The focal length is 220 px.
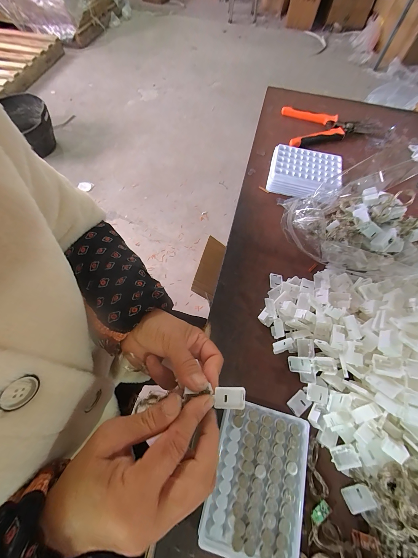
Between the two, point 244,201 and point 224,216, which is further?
point 224,216

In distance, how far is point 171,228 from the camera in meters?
1.273

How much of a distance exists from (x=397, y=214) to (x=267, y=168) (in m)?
0.243

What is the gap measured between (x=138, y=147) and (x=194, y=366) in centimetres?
166.3

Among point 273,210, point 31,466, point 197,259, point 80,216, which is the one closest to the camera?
point 31,466

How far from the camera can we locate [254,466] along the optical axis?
233mm

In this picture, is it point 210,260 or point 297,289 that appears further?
point 210,260

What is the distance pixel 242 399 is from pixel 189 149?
1.693m

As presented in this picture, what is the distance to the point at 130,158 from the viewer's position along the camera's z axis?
1.451 m

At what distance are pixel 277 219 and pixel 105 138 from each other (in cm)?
172.3

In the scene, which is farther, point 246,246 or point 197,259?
point 197,259

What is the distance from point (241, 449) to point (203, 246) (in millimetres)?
1052

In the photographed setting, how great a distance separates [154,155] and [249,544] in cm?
171.3

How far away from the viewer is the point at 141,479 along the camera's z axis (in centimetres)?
14.3

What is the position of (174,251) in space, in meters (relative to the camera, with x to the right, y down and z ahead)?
(-0.192, -0.153, 1.232)

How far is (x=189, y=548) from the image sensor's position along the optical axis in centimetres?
22.3

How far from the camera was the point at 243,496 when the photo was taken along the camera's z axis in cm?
22.5

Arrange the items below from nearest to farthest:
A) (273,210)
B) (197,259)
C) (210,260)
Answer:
(273,210) → (210,260) → (197,259)

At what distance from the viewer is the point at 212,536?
0.701ft

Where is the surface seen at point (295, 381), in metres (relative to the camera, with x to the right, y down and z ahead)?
(0.114, 0.135, 0.290)

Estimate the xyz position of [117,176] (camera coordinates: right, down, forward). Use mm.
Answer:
(-603, -670, 1445)

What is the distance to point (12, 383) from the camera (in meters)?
0.148

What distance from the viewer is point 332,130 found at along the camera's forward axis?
49.1 centimetres
